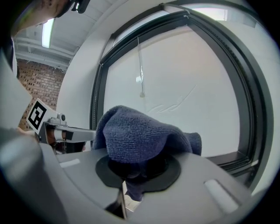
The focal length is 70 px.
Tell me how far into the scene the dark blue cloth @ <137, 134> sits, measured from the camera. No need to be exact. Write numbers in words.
Two inches

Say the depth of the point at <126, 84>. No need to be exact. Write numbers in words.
Sixteen inches

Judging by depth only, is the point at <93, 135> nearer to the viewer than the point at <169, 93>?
Yes

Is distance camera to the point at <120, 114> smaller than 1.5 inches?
No

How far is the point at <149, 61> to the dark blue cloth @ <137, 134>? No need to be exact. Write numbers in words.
Sixteen inches

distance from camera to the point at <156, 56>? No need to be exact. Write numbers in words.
Twelve inches

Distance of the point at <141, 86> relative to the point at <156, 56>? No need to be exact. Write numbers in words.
Eight inches

